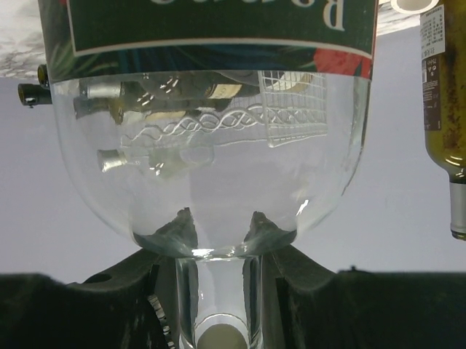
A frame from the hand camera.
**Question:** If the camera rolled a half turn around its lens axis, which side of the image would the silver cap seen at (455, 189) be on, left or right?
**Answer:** left

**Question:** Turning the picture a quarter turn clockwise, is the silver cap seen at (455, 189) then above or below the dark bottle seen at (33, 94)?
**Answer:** below

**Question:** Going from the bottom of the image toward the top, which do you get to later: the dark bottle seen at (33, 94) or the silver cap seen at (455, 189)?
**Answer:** the dark bottle

